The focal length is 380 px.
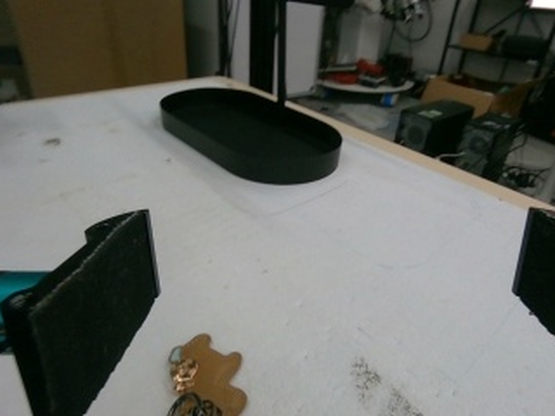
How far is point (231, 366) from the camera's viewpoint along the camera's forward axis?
21.9cm

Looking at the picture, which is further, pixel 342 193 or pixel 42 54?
pixel 42 54

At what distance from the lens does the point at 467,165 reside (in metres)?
1.66

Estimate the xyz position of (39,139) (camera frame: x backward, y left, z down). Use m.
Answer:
(-0.484, 0.298, -0.086)

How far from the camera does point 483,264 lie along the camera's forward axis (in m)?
0.31

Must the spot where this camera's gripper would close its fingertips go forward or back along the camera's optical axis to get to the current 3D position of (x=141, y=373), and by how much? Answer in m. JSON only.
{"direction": "forward", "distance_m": 0.104}

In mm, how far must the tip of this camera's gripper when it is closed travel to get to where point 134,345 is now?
174

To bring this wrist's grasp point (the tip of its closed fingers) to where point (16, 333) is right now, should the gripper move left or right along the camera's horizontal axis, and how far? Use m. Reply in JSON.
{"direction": "left", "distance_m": 0.049}

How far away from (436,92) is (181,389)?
269.4cm

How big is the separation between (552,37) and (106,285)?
298.1 cm

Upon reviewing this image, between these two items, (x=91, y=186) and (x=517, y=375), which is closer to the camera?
(x=517, y=375)

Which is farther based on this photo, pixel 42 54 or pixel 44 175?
pixel 42 54

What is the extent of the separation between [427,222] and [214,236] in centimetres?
20.3

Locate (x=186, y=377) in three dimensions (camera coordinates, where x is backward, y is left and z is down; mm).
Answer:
(-212, 51, 94)

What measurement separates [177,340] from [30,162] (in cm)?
31.9

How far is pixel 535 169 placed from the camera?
201.7 centimetres

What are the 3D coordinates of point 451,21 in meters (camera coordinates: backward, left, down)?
(-2.737, -1.302, -1.393)

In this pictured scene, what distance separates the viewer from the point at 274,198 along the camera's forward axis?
0.39m

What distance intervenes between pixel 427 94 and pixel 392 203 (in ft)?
8.15

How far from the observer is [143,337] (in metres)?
0.24

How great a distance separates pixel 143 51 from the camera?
1933 millimetres

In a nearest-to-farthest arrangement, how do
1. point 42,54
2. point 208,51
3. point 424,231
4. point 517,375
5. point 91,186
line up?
point 517,375
point 424,231
point 91,186
point 42,54
point 208,51

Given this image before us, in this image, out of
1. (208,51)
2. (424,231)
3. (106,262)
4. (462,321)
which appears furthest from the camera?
(208,51)

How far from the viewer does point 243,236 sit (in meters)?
0.33

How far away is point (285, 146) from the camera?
50.1 centimetres

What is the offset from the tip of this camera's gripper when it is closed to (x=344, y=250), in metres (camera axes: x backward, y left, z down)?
(-0.207, -0.043, 0.030)

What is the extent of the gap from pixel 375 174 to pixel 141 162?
0.28m
